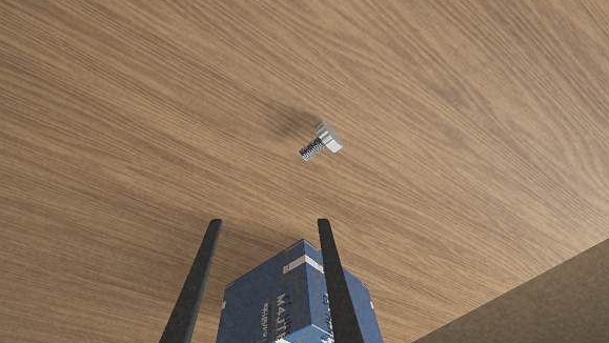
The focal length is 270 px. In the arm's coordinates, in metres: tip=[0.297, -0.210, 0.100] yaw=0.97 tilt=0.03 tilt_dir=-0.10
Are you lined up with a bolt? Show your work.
Bolt: pixel (321, 143)
Spot straight below the gripper: (273, 138)
Offset right in the picture ≈ 0.042 m
Offset up in the picture ≈ 0.004 m
Picture right, in the arm's axes = (cos(yaw), sin(yaw)) = (cos(0.97), sin(0.97)) = (0.565, 0.825)
Picture up, in the arm's axes = (-sin(yaw), cos(yaw)) = (-0.825, 0.565)
Move = offset right × picture right + offset up × picture up = 0.042 × (0.565, 0.825) + 0.004 × (-0.825, 0.565) = (0.020, 0.037) m
New position = tip + move = (0.297, -0.210) + (0.020, 0.037) = (0.317, -0.173) m
Distance to move = √(0.020² + 0.037²) = 0.042 m
Lined up (within 0.02 m)? 0.042 ≥ 0.02, so no
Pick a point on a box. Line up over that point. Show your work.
Box: pixel (289, 325)
Spot straight below the gripper: (273, 138)
Offset right in the picture ≈ 0.012 m
Offset up in the picture ≈ -0.153 m
Picture right, in the arm's axes = (cos(yaw), sin(yaw)) = (cos(0.97), sin(0.97)) = (0.565, 0.825)
Picture up, in the arm's axes = (-sin(yaw), cos(yaw)) = (-0.825, 0.565)
Move = offset right × picture right + offset up × picture up = 0.012 × (0.565, 0.825) + (-0.153) × (-0.825, 0.565) = (0.133, -0.077) m
New position = tip + move = (0.297, -0.210) + (0.133, -0.077) = (0.430, -0.287) m
Distance to move = √(0.133² + (-0.077)²) = 0.154 m
Lined up to begin with (within 0.02 m)? 0.154 ≥ 0.02, so no
